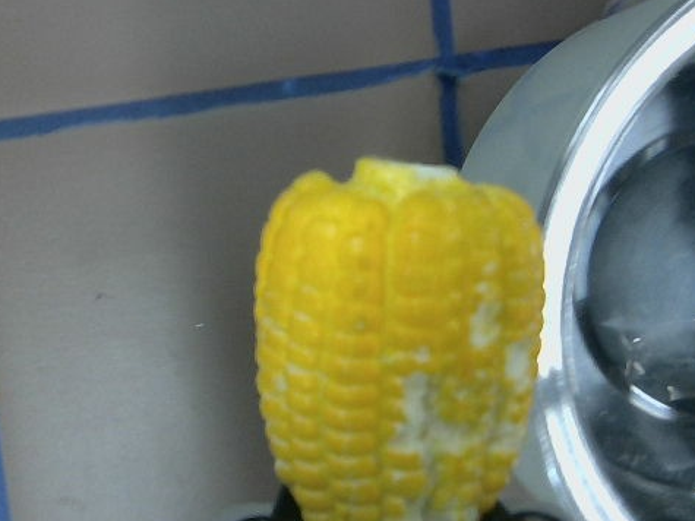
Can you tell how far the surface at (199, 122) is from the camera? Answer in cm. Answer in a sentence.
It's 28.6 centimeters away.
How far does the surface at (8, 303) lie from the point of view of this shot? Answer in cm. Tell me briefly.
About 29.1 centimeters.
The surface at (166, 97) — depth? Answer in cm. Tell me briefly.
Around 28.3 centimeters.
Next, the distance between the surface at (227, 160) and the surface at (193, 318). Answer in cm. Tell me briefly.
7.1 centimeters
